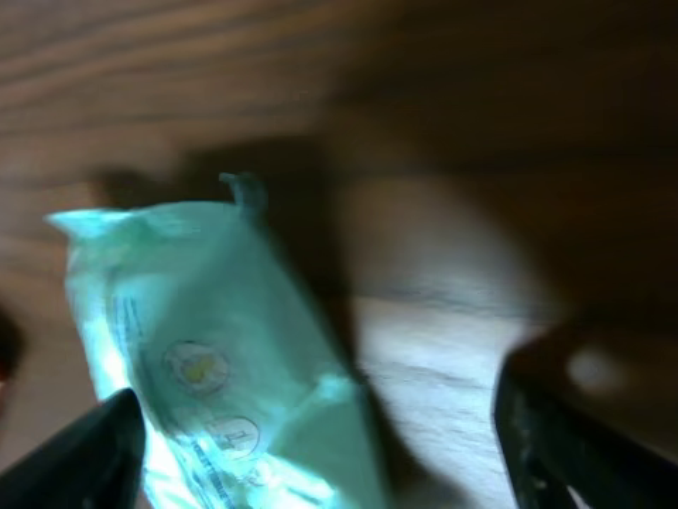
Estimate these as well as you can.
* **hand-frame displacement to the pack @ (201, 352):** Left by 23 mm, up by 10 mm and forward by 9 mm.
